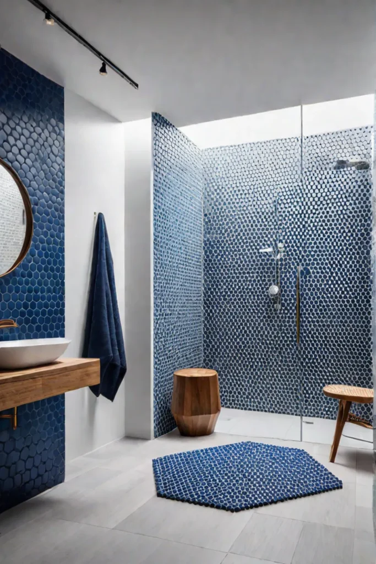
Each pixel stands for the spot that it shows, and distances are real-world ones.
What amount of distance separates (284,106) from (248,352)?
2.45 meters

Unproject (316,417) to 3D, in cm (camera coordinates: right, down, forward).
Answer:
(125, 131, 453)

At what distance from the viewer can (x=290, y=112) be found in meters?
4.73

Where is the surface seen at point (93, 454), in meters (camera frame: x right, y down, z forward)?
(-0.76, 1.39, 3.76)

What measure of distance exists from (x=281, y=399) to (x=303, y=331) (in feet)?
2.38

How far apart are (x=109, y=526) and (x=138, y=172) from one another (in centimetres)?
290

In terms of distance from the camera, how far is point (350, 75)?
3410mm

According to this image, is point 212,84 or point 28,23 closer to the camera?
point 28,23

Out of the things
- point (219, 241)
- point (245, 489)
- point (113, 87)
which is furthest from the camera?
point (219, 241)

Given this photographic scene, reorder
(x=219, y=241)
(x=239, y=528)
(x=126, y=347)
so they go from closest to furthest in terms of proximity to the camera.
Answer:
(x=239, y=528) → (x=126, y=347) → (x=219, y=241)

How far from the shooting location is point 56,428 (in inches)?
130

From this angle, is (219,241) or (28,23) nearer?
(28,23)

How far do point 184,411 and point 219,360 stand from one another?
41.7 inches

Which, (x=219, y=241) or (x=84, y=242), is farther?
(x=219, y=241)

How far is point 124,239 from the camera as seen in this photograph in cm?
436

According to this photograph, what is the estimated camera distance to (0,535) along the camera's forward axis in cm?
249

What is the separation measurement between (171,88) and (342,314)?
2.56 m

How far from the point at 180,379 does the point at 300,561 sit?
6.97 feet

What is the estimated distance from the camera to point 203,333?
5.21 m

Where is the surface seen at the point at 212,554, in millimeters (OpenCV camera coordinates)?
(119, 1339, 2299)

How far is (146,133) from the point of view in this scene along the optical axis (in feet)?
14.0

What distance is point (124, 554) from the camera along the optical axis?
2285 mm

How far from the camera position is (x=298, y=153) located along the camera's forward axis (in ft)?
15.4
